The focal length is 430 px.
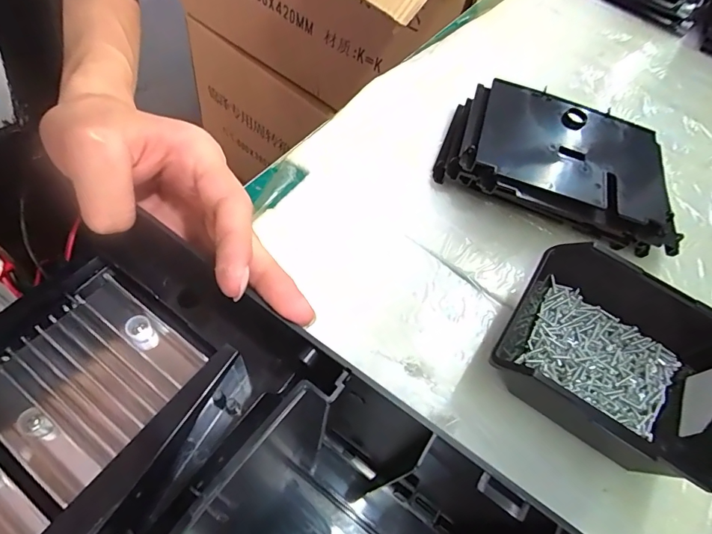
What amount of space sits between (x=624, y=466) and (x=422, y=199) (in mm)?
249

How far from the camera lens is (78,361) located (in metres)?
0.192

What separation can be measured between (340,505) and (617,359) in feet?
0.729

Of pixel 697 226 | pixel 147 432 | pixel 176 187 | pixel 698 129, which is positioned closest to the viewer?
pixel 147 432

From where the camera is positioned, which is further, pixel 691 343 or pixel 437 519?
pixel 691 343

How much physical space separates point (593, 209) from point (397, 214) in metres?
0.158

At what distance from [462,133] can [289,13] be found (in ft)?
1.807

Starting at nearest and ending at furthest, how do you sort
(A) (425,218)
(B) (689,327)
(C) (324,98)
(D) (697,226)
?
(B) (689,327) < (A) (425,218) < (D) (697,226) < (C) (324,98)

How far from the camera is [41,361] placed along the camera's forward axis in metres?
0.189

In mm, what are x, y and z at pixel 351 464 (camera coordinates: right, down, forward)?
(-3, 117, 255)

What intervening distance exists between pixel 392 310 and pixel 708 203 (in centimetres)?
35.9

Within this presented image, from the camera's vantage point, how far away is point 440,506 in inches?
9.48

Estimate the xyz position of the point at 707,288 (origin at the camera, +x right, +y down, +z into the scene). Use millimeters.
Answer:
(310, 19, 381)

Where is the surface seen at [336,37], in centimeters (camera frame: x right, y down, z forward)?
(-3.3, -39.8, 74.9)

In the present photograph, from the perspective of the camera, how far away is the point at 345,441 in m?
0.255

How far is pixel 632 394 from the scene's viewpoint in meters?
0.305

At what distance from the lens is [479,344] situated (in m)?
0.321

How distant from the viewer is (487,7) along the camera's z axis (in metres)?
0.618

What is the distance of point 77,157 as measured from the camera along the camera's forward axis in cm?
17.3

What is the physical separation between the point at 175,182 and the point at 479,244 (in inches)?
10.31

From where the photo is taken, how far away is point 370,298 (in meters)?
0.341

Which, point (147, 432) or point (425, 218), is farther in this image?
point (425, 218)

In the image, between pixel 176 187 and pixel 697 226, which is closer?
pixel 176 187
